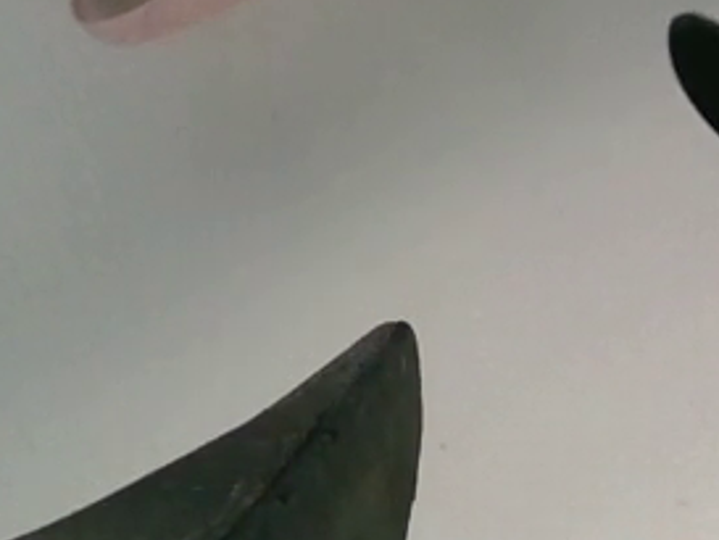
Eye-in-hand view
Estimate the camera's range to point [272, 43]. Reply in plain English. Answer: Close to 30.3 centimetres.
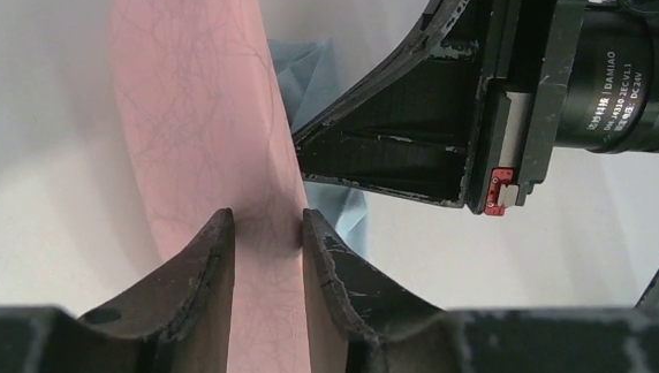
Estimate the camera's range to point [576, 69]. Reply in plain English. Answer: Close to 19.0 centimetres.
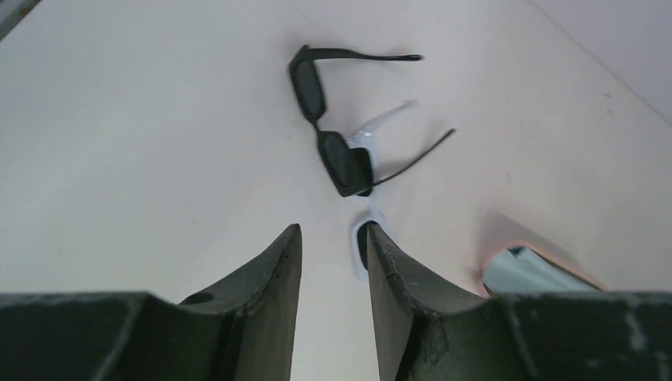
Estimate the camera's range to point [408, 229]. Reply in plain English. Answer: Close to 36.2 centimetres.
